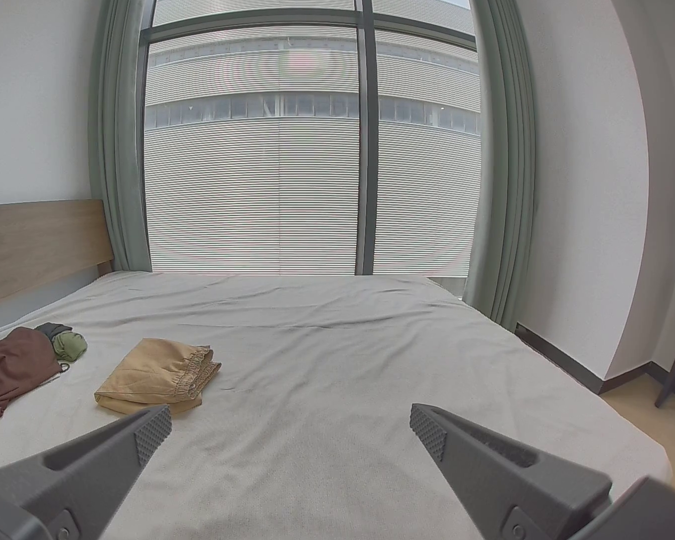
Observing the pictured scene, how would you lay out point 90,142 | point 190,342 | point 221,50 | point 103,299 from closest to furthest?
1. point 190,342
2. point 103,299
3. point 90,142
4. point 221,50

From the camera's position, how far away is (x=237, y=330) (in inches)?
30.01

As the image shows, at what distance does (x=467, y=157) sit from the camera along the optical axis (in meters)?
1.521

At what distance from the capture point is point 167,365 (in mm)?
475

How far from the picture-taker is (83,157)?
3.296 ft

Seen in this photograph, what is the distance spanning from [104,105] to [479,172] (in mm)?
2369

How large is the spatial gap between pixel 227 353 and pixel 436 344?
0.619 metres

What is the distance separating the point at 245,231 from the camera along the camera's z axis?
1.498 m

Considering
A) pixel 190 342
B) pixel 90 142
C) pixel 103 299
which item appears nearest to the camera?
pixel 190 342

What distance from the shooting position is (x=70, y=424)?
283mm

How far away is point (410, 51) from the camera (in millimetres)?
1369

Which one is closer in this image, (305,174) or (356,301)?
(356,301)

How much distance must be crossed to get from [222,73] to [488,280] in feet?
6.925

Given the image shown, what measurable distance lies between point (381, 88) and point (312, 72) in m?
0.438

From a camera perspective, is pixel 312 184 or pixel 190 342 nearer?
pixel 190 342

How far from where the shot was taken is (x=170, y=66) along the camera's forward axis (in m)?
1.187

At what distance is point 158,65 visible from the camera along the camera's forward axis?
1165 millimetres

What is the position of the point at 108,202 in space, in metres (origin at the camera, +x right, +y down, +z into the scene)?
(-1.348, -0.427, 1.146)

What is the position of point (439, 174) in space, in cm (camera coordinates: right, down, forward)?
(63.6, -57.9, 152.5)

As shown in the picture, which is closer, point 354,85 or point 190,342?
point 190,342

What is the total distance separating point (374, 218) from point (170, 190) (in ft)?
4.175

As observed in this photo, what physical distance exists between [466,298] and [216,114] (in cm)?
196.6

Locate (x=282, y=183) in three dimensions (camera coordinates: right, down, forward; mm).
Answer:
(-320, -522, 1484)
